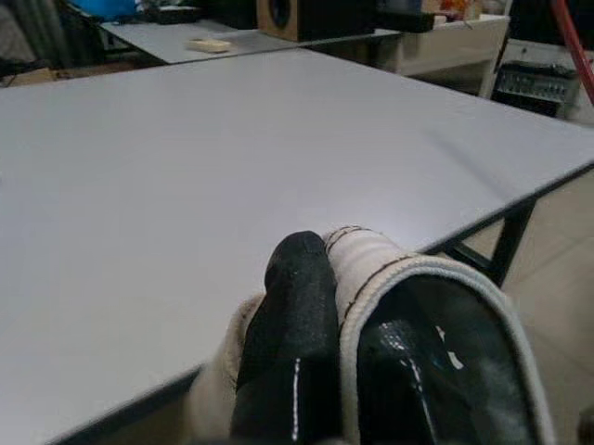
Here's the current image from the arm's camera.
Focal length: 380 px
Which is the more faraway one, point (x=94, y=362) or point (x=183, y=260)?
[a] point (x=183, y=260) [b] point (x=94, y=362)
=> [a]
How far back from the lens is point (x=401, y=276)?
[a] 0.039 m [b] 0.098 m [c] 0.157 m [d] 0.062 m
=> [d]
Does point (x=392, y=269) fall at a range of less than 0.1 m from the camera?
[a] No [b] Yes
=> [b]
What's the depth to point (x=183, y=73)?
[a] 0.791 m [b] 1.209 m
=> [a]
Tell me the distance from the viewpoint to point (x=176, y=240).
[a] 0.599 m [b] 0.307 m
=> [b]
